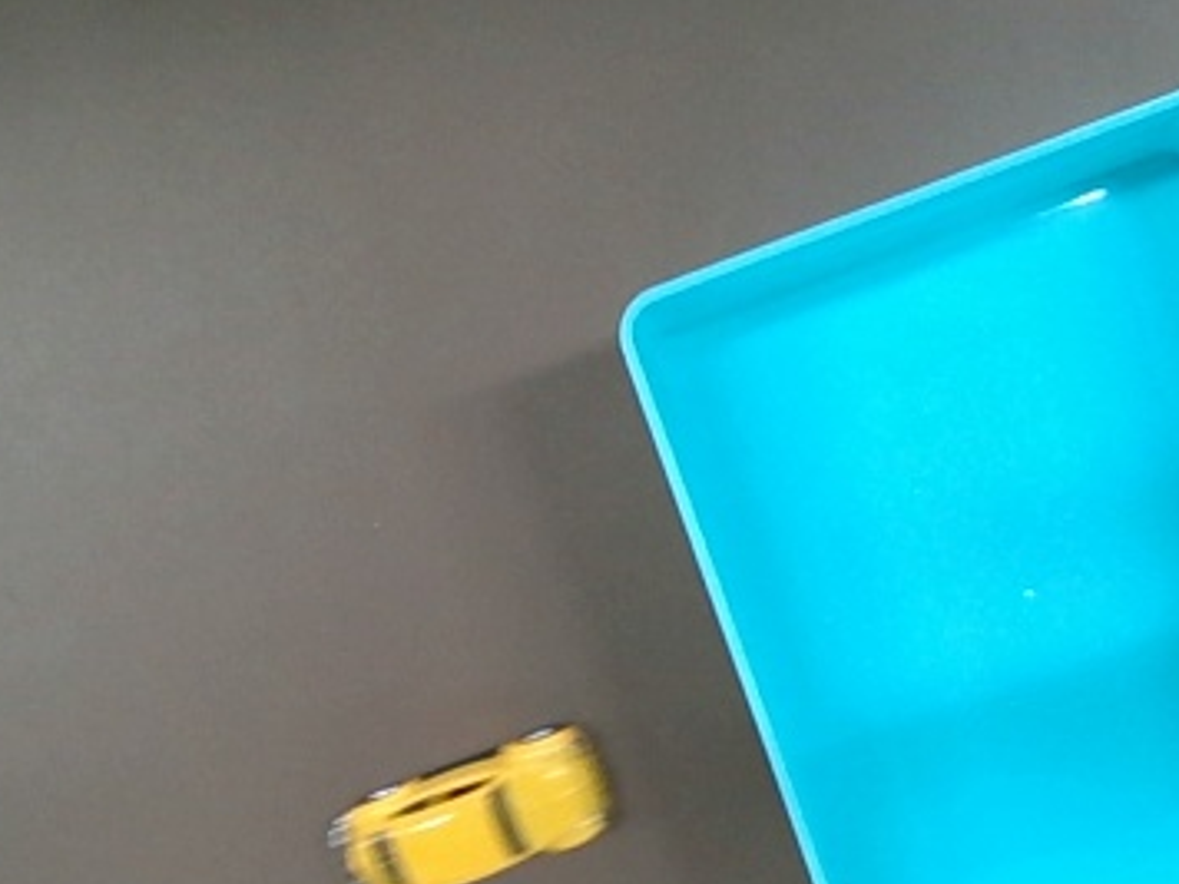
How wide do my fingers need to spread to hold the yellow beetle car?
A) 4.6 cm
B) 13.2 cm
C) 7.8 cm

A)

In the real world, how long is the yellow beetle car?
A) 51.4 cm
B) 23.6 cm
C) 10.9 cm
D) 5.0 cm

C)

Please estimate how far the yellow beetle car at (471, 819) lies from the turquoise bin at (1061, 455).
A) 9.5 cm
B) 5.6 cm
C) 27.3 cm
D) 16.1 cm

C)

